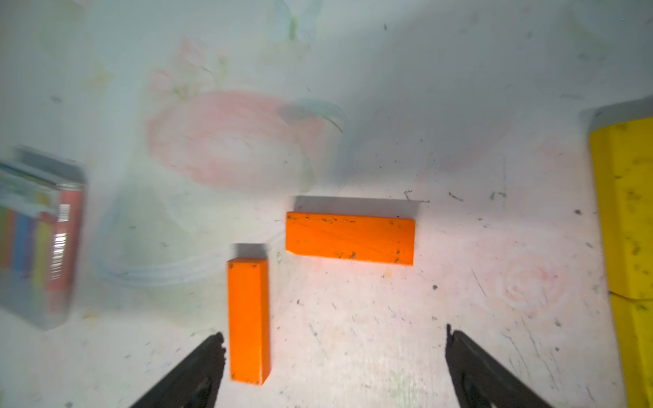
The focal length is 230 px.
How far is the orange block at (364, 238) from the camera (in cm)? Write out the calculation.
True size ~ 8.7 cm
Endpoints: (286, 234), (414, 242)
Apparent size = sqrt((414 - 286)**2 + (242 - 234)**2) = 128 px
Depth = focal length * true size / apparent size = 230 * 8.7 / 128 = 15.6 cm
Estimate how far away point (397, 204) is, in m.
0.163
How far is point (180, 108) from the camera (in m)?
0.203
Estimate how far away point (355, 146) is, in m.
0.168
